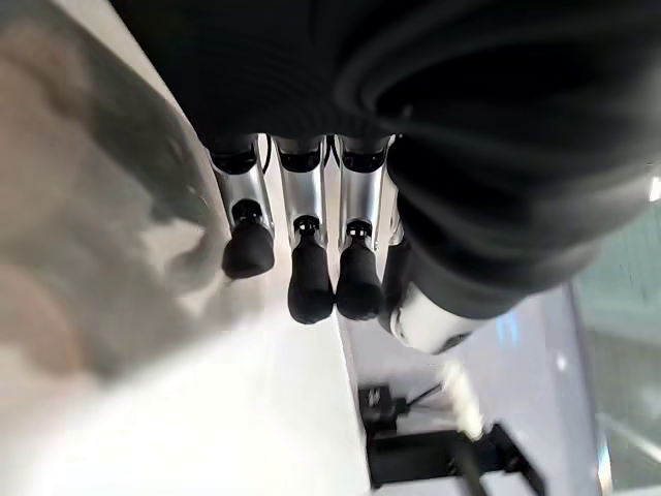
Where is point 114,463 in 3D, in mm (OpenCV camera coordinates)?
(-58, 50, 83)

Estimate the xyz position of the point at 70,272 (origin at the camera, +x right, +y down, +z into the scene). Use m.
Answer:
(-0.063, 0.001, 0.077)

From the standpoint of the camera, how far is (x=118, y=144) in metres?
0.093

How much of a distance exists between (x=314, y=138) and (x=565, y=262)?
7.3 cm

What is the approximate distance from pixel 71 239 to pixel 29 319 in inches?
0.81

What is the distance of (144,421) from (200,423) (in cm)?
1.7

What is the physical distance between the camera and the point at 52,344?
0.233 feet

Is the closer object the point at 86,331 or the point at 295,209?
the point at 86,331

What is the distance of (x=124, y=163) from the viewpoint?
0.095 metres

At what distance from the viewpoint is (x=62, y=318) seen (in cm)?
7.4

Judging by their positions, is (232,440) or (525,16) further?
(232,440)

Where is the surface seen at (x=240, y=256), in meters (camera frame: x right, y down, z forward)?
(-0.034, -0.004, 0.112)

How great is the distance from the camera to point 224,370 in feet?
0.390

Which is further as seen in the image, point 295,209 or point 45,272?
point 295,209

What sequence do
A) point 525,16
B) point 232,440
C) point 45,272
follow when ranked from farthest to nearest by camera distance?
point 232,440 → point 45,272 → point 525,16

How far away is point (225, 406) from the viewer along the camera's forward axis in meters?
0.113

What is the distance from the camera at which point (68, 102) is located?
0.079m

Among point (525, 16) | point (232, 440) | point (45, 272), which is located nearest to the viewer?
point (525, 16)

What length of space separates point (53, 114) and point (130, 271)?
42mm

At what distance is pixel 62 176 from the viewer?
0.251 ft

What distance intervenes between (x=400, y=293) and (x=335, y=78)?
0.074 m

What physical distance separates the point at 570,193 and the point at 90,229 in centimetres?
10.6

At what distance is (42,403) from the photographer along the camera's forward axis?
0.223ft
